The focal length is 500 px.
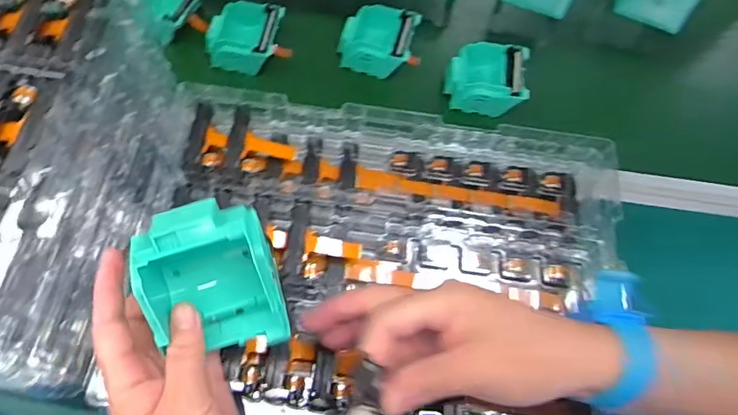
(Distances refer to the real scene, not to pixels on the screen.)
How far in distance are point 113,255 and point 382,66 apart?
1.324 feet

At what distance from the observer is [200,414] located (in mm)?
244

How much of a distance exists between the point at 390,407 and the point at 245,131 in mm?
268

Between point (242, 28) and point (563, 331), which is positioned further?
point (242, 28)

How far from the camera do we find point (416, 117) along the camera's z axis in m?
0.454

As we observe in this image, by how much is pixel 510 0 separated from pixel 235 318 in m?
0.587

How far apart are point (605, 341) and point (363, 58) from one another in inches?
16.27

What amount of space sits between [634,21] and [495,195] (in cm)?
40.5

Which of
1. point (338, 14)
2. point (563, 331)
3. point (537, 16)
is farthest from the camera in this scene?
point (537, 16)

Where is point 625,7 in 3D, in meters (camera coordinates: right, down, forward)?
(0.322, -0.257, 0.705)

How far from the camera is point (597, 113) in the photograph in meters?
0.827

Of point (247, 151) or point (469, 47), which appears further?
point (469, 47)

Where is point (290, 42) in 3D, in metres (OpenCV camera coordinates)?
(-0.099, -0.201, 0.608)

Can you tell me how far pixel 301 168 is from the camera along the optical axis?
0.447 meters

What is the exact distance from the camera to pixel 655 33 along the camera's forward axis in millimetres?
708

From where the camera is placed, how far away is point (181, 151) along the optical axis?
0.403 metres

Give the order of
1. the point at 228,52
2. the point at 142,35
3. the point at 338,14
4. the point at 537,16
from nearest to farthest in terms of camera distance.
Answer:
the point at 142,35
the point at 228,52
the point at 338,14
the point at 537,16

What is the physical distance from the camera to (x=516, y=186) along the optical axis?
46.5 cm

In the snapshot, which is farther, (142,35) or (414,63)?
(414,63)

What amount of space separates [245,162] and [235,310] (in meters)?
0.167

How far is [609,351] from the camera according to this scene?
278mm

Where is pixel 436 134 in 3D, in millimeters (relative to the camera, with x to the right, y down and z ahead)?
(56, -64, 456)

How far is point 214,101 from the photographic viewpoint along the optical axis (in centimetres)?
43.9
